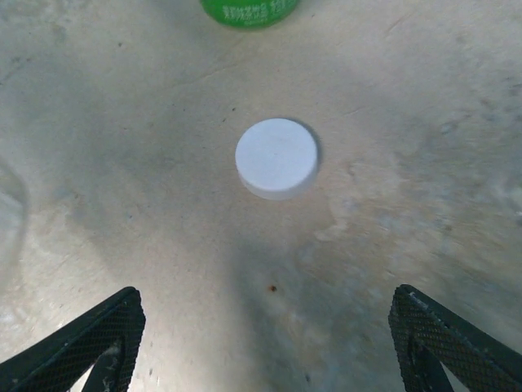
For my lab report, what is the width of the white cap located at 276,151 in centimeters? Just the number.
3.9
